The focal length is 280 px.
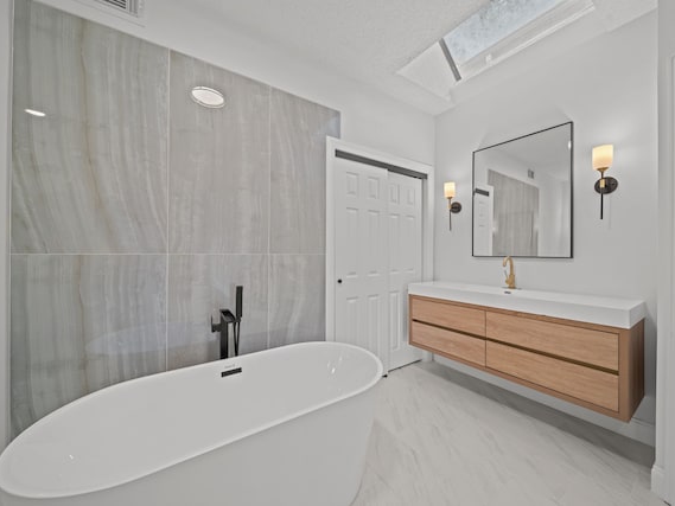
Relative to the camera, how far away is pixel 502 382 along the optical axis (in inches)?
96.6

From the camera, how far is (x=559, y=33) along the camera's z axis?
196cm

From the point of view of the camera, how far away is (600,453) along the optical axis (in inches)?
65.0

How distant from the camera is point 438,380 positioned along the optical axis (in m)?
2.64

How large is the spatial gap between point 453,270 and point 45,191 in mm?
3090

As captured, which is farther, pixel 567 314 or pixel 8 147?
pixel 567 314

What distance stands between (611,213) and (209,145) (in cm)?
276

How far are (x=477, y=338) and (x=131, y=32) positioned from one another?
3004 millimetres

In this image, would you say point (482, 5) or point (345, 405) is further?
point (482, 5)

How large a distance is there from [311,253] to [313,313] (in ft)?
1.61

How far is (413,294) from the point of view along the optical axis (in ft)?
8.87

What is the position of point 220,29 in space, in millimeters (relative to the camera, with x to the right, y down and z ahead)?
(-766, -1477, 1874)

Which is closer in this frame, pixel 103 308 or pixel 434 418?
pixel 103 308

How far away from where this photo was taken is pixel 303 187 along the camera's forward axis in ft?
7.25

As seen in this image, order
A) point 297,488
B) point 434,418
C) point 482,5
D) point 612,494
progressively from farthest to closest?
point 434,418, point 482,5, point 612,494, point 297,488

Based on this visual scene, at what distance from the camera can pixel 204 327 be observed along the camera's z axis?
1.84 meters

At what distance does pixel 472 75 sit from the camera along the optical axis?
2.49m

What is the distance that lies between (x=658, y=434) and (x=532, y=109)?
2333 mm

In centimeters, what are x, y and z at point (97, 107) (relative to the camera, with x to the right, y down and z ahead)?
(-127, -77, 153)

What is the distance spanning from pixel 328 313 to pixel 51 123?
1982 millimetres

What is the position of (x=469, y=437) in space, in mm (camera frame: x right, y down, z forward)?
(871, 1216, 1811)

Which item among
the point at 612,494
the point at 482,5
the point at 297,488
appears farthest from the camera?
the point at 482,5

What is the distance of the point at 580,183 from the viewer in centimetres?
204
